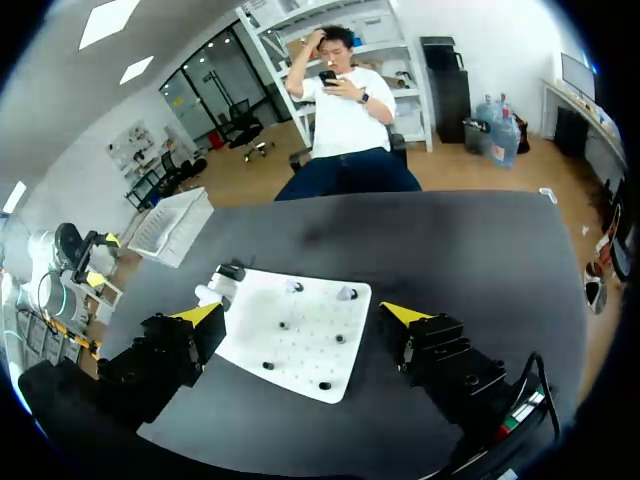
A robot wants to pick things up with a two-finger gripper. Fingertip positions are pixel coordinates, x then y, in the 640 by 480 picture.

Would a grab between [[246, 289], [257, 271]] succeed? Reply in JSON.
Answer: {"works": false, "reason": "misses"}

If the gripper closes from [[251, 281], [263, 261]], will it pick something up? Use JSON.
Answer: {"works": false, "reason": "misses"}

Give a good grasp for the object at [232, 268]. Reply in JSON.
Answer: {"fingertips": [[229, 283], [240, 264]]}

